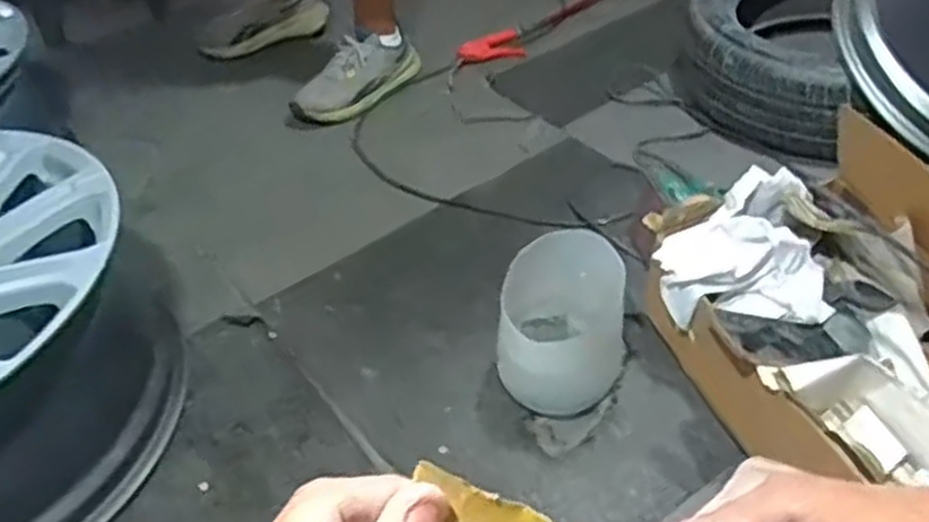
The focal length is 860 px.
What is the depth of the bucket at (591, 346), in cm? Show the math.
Edges: (563, 229), (563, 417)
True size ≈ 22.1 cm
Size in the image = 417 - 229 = 188 px
Distance = focal length × true size / size in the image = 860 × 22.1 / 188 = 101.1 cm
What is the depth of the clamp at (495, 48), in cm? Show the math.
Edges: (457, 56), (522, 47)
True size ≈ 13.0 cm
Size in the image = √((522 - 457)² + (56 - 47)²) = 66 px
Distance = focal length × true size / size in the image = 860 × 13.0 / 66 = 169.4 cm
